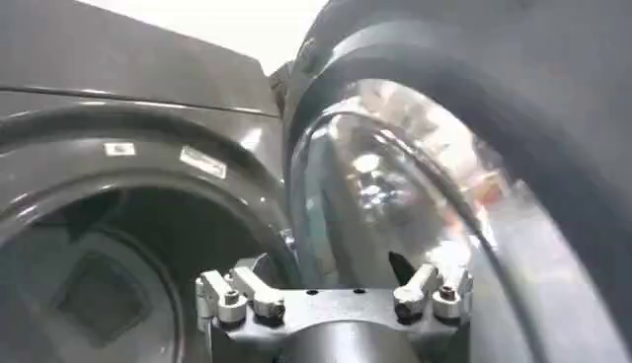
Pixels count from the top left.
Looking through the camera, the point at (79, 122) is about 0.366 m away.
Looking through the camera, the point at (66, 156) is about 0.342 m away.
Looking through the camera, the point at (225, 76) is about 0.590 m away.
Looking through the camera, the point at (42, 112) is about 0.345 m away.
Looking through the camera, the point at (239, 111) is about 0.581 m away.
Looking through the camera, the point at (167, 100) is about 0.475 m away.
